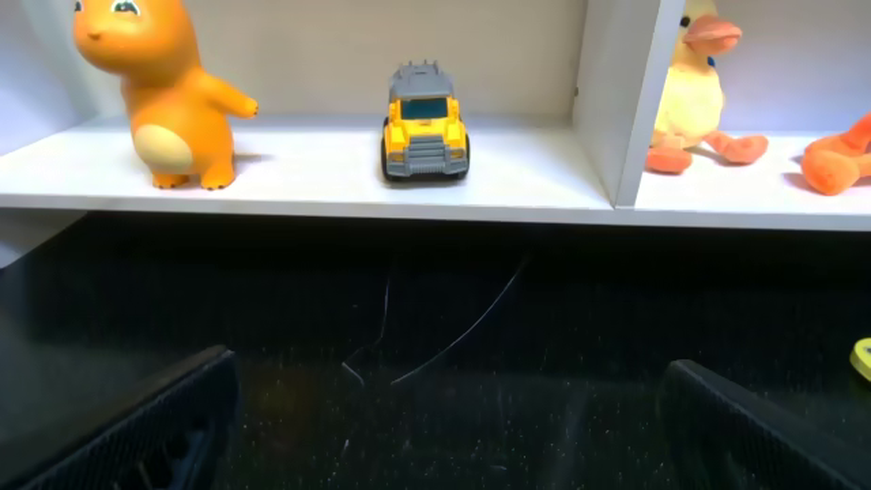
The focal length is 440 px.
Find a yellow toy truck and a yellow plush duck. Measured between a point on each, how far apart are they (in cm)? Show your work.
Yellow toy truck: at (425, 123), depth ≈ 30.2 cm
Yellow plush duck: at (694, 89), depth ≈ 32.4 cm
Difference across the image ≈ 20.2 cm
Depth difference = 32.4 − 30.2 = 2.2 cm
Straight-line distance = √(difference across the image² + depth difference²) = √(20.2² + 2.2²) = 20.3 cm
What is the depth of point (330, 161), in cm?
36.4
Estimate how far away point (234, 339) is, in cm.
32.3
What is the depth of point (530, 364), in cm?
29.6
